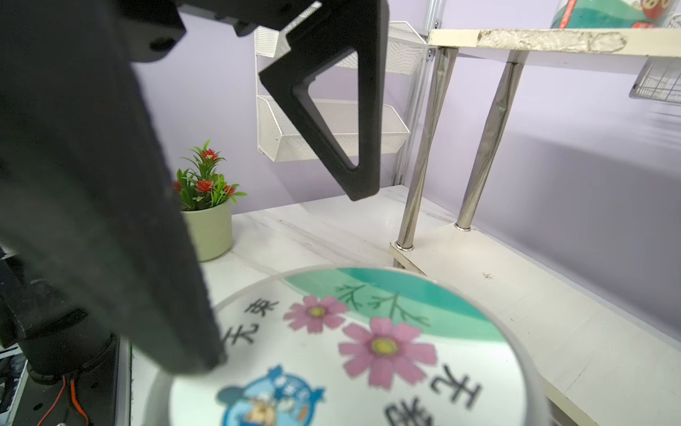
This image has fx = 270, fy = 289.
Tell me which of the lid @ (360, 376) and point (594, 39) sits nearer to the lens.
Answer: the lid @ (360, 376)
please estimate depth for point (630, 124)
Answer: about 45.5 cm
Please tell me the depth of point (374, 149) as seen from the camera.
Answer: about 12.2 cm
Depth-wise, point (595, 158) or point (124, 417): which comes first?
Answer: point (124, 417)
